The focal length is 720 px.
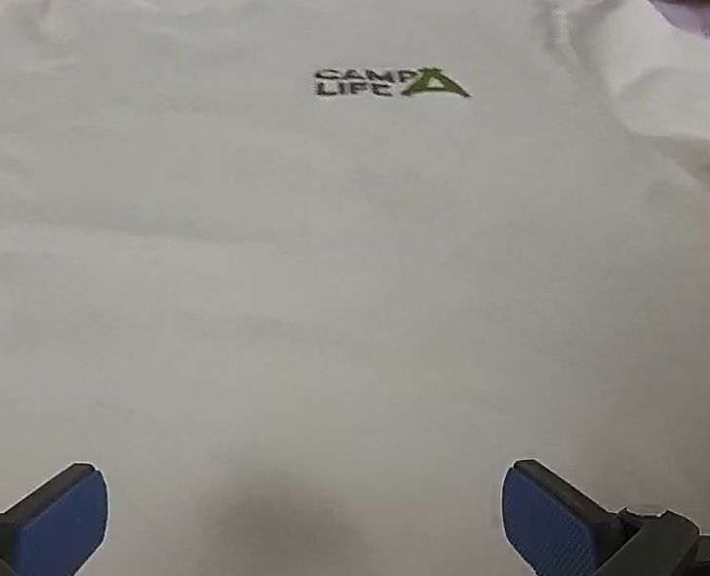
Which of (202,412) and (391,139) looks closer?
(202,412)

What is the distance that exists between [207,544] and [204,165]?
0.17m

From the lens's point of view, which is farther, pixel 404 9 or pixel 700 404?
pixel 404 9

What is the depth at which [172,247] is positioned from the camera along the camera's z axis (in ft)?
0.87

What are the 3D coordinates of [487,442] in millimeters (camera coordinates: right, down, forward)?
(40, 46, 210)

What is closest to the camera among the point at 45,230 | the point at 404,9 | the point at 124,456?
the point at 124,456

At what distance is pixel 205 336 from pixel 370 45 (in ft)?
0.72

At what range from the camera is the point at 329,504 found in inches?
7.62

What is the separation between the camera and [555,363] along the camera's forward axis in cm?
23.1

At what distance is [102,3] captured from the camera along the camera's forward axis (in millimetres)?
424

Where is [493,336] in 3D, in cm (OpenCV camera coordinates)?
(4.7, 1.6, 23.8)

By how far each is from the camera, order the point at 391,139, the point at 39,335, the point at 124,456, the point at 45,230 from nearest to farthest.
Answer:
the point at 124,456 → the point at 39,335 → the point at 45,230 → the point at 391,139

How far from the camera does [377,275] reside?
258 millimetres

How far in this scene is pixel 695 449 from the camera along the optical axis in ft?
0.68

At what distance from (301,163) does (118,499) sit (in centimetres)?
16.6

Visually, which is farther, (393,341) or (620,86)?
(620,86)

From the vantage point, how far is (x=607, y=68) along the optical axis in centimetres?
37.3

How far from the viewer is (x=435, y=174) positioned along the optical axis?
302 mm

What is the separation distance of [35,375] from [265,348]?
0.08 meters

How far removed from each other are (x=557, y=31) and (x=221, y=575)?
36.6 cm

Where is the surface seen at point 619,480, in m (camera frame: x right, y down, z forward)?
(0.079, 0.057, 0.200)

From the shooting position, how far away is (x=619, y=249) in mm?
273

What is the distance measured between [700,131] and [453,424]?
0.764 ft
